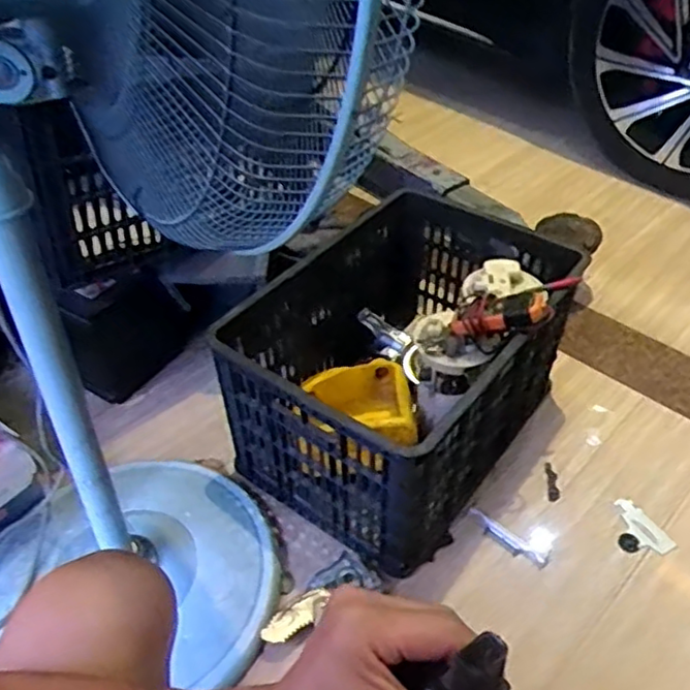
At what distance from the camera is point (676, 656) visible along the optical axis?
0.84 metres

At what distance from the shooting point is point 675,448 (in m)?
1.09

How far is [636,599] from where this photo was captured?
90.3 cm

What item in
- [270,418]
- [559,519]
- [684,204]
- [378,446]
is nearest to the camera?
[378,446]

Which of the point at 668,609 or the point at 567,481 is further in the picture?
the point at 567,481

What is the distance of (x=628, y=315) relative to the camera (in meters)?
1.34

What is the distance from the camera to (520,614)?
34.71 inches

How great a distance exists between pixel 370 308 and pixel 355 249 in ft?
0.41

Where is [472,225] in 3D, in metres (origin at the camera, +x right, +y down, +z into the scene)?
(0.212, -0.199, 1.138)

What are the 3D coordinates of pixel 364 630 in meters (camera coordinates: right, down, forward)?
(0.008, 0.123, 0.295)

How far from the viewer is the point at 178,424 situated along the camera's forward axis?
1107mm

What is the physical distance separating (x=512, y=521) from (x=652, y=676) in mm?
253

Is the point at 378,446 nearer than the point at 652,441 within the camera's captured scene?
Yes

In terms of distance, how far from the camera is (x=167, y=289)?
1.06 meters

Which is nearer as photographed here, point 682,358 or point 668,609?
point 668,609

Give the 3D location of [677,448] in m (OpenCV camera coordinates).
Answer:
(0.530, 0.166, 1.091)

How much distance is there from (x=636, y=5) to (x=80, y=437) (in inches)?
58.60

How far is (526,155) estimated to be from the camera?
1.81 meters

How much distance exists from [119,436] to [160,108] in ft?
2.59

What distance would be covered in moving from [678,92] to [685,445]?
881 mm

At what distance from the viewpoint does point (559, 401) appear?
3.801ft

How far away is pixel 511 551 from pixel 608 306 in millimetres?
616

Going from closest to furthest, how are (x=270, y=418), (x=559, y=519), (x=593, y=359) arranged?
1. (x=270, y=418)
2. (x=559, y=519)
3. (x=593, y=359)
